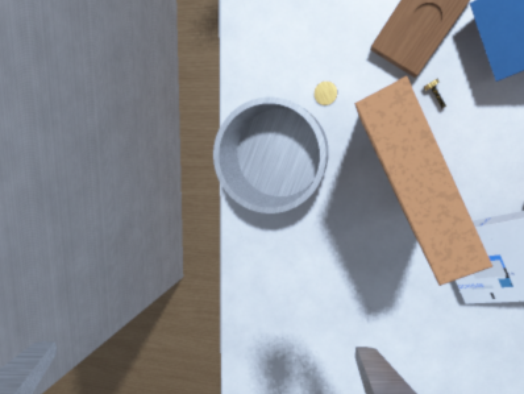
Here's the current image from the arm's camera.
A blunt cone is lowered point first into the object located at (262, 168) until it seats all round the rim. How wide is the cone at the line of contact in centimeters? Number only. 8.0
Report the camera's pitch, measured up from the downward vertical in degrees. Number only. 15
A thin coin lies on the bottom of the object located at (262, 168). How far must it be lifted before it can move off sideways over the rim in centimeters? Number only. 4.8
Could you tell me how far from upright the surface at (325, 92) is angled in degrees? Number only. 90
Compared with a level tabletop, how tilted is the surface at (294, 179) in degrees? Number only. 0
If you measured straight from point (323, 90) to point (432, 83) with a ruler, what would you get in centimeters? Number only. 8.5
